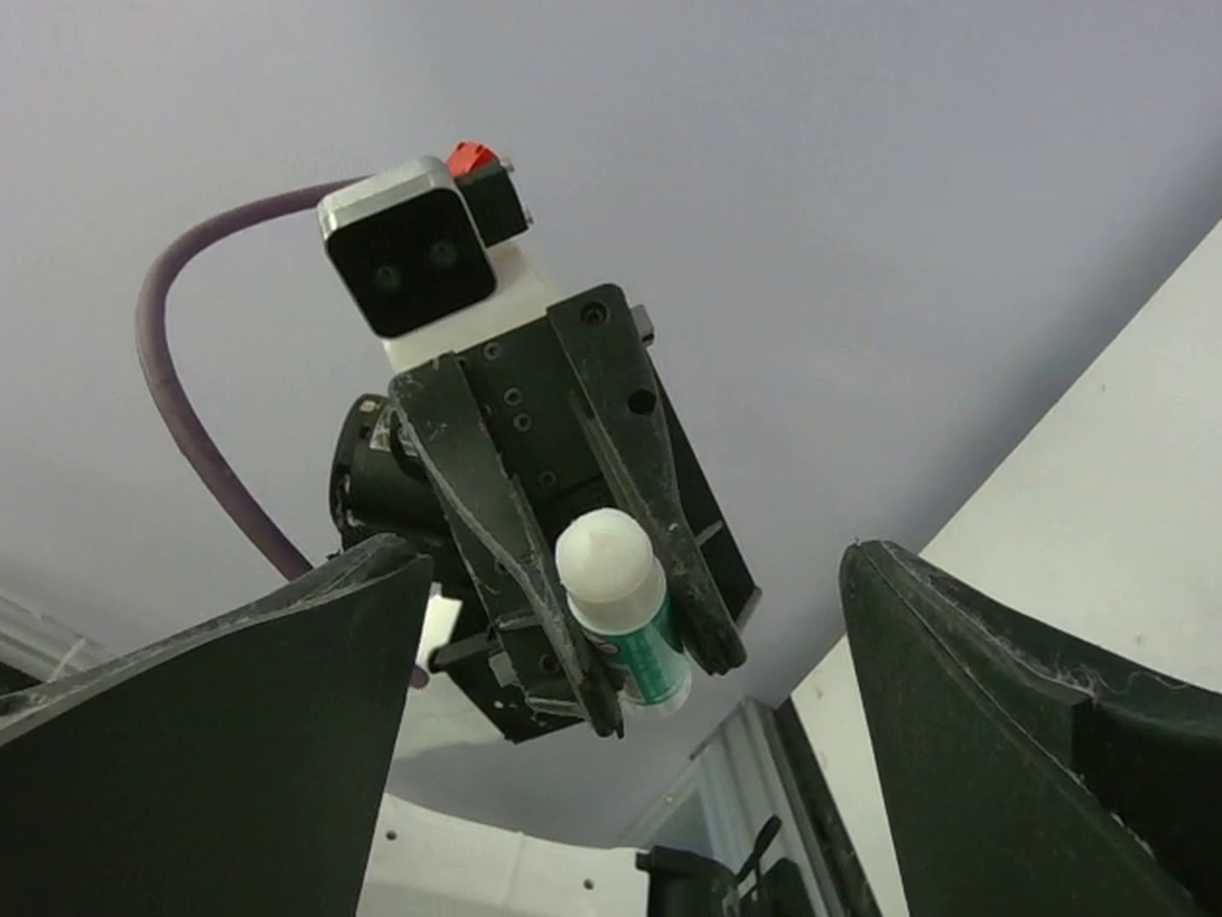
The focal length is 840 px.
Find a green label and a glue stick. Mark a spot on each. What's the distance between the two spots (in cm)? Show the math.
Green label: at (645, 651), depth ~ 16.8 cm
Glue stick: at (611, 574), depth ~ 15.1 cm
Offset across the image ~ 1.9 cm
Depth offset = 16.8 - 15.1 = 1.7 cm
Total distance = sqrt(offset across the image**2 + depth offset**2) = sqrt(1.9**2 + 1.7**2) = 2.5 cm
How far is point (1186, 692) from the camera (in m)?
0.078
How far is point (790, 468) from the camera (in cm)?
73.5
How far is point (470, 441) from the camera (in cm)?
22.4
